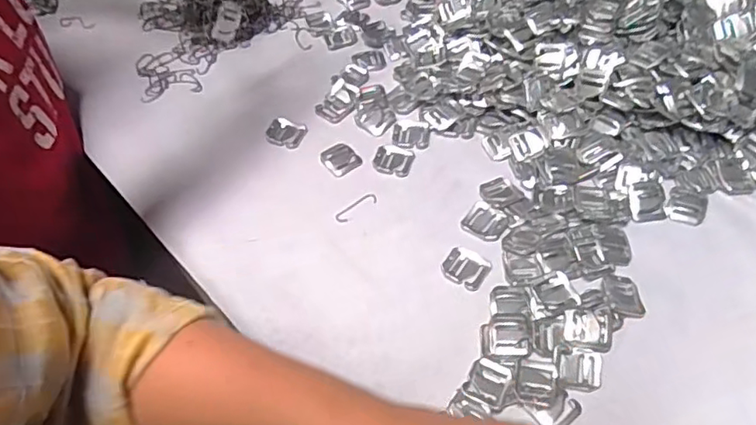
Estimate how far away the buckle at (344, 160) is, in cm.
54.5
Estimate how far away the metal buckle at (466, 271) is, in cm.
46.8
